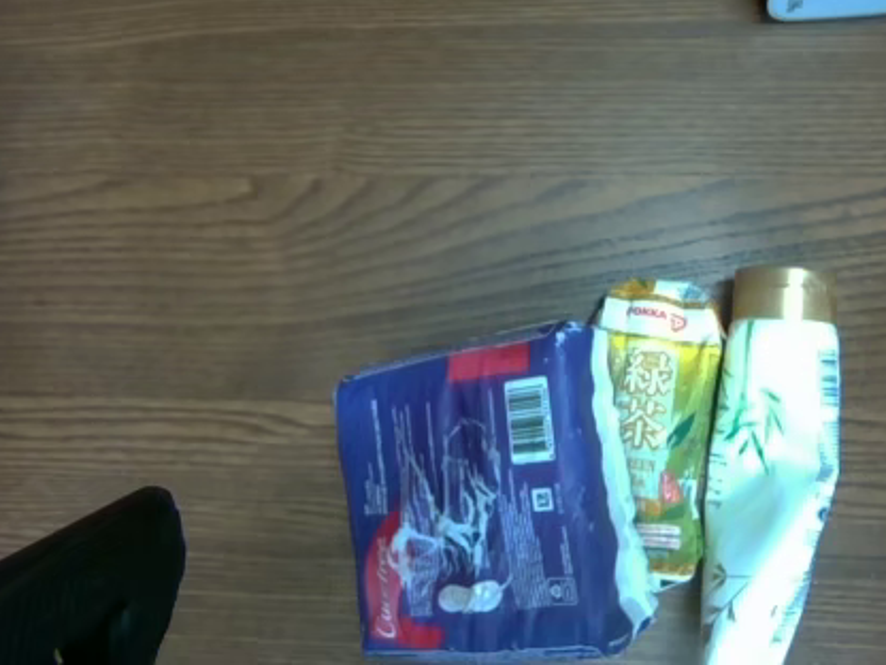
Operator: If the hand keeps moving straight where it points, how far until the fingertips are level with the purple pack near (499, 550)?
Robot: 12 cm
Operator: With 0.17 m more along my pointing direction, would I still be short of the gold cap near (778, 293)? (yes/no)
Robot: yes
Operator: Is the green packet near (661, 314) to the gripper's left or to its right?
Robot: right
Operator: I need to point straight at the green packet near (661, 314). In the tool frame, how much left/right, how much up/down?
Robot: right by 6 cm, then down by 9 cm
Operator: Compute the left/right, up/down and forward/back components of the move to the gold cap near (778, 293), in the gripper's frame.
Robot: right by 11 cm, then down by 7 cm, then forward by 21 cm
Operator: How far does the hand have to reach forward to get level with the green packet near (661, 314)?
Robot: 22 cm
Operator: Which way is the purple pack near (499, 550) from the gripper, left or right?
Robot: left
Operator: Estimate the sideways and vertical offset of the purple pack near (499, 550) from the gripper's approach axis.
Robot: left by 1 cm, then down by 14 cm
